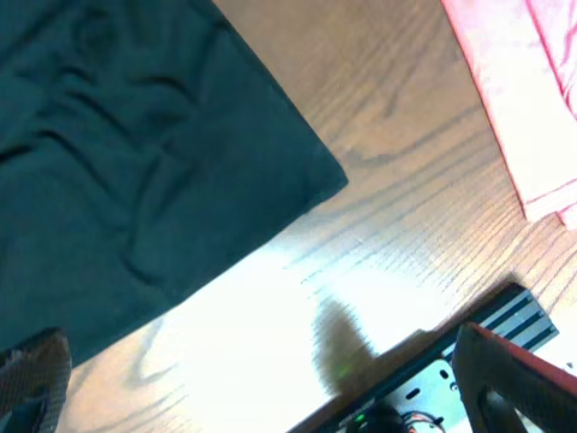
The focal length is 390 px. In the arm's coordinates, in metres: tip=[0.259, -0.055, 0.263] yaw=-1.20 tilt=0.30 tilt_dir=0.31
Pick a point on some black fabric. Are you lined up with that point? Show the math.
Black fabric: at (102, 154)
Spot straight below the gripper: (255, 214)
Gap right in the picture ≈ -0.141 m
Gap up in the picture ≈ 0.056 m
Picture right, in the arm's axes = (cos(yaw), sin(yaw)) = (cos(-1.20), sin(-1.20)) = (0.362, -0.932)
Picture up, in the arm's axes = (-sin(yaw), cos(yaw)) = (0.932, 0.362)
Move = gap right * picture right + gap up * picture up = -0.141 * (0.362, -0.932) + 0.056 * (0.932, 0.362) = (0.001, 0.152) m
Goal = tip + move = (0.259, -0.055) + (0.001, 0.152) = (0.260, 0.097) m
Distance to move = sqrt(0.001^2 + 0.152^2) = 0.152 m
Lined up (within 0.02 m)? 0.152 >= 0.02, so no
